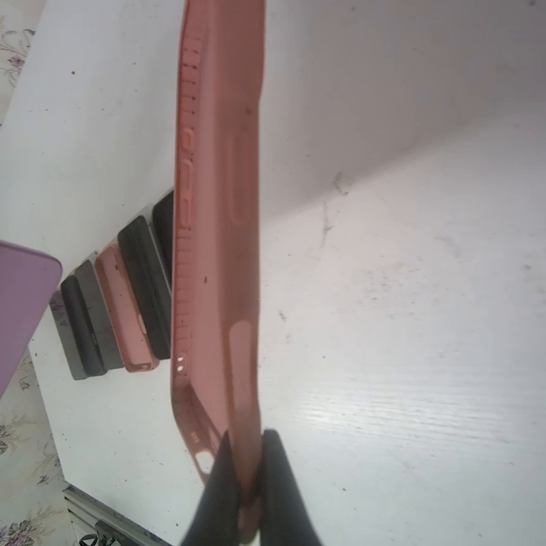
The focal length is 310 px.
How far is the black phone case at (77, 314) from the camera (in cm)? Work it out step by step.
True span ~ 15.1 cm
Opposite edges: (66, 279), (97, 375)
Apparent span = sqrt((97 - 66)**2 + (375 - 279)**2) = 101 px
Depth = focal length * true span / apparent span = 310 * 15.1 / 101 = 46.3 cm
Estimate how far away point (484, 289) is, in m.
0.156
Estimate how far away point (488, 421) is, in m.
0.165
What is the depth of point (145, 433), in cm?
42.3
